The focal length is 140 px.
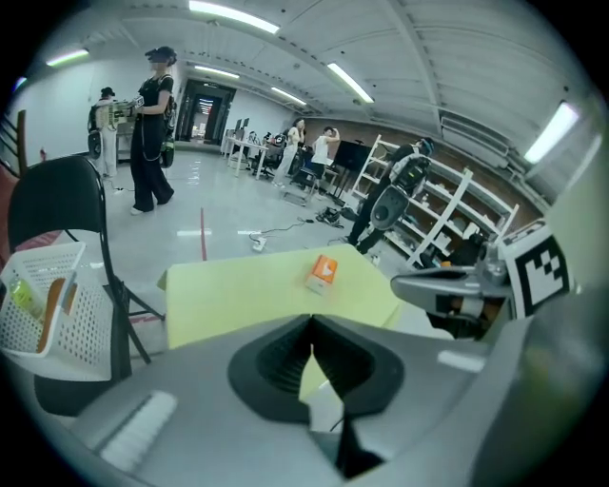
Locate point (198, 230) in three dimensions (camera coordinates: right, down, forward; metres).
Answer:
(-1.009, -0.117, 1.115)

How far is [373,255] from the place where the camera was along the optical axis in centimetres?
198.2

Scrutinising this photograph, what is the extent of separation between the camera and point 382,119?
2.910 m

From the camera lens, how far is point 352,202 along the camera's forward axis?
3618 mm

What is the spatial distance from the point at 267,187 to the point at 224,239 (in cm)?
193.3

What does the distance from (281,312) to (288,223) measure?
1524mm

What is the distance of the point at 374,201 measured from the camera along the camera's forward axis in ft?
4.815

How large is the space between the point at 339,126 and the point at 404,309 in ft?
17.198

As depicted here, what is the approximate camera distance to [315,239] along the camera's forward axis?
5.777 ft

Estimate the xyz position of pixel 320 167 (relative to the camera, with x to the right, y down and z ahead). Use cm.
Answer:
(25.9, -178.3, 314.1)

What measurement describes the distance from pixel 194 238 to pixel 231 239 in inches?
12.80

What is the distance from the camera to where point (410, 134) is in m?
2.512

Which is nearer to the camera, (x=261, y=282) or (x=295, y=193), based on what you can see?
(x=261, y=282)

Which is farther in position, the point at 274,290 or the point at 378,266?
the point at 378,266

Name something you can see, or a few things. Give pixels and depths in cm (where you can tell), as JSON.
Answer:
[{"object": "white basket", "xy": [38, 310]}, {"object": "orange box", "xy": [323, 273], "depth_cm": 52.0}, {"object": "yellow-green table", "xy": [227, 296], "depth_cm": 38.4}]

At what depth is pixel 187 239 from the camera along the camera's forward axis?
99.1 cm

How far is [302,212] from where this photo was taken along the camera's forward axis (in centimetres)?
231.9

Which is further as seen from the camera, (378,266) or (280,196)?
(280,196)
